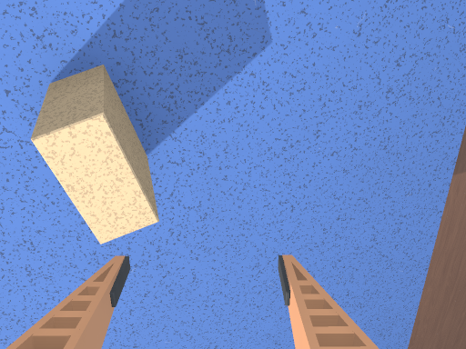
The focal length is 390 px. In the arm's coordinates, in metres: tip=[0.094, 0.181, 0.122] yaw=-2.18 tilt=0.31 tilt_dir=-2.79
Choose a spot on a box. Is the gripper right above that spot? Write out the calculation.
Box: at (96, 154)
Going straight down, the gripper lands at: (162, 123)
Gap right in the image ≈ -0.040 m
Gap up in the image ≈ 0.024 m (measured parallel to the ground, though from here the point appears below the landing spot)
Image right, in the arm's axes = (cos(yaw), sin(yaw)) = (cos(-2.18), sin(-2.18)) = (-0.572, -0.820)
Image up, in the arm's axes = (-sin(yaw), cos(yaw)) = (0.820, -0.572)
Move = gap right × image right + gap up × image up = -0.040 × (-0.572, -0.820) + 0.024 × (0.820, -0.572) = (0.043, 0.019) m
Goal = tip + move = (0.094, 0.181) + (0.043, 0.019) = (0.137, 0.200) m
Length of the move = √(0.043² + 0.019²) = 0.047 m
Lined up (within 0.02 m)? 0.047 ≥ 0.02, so no
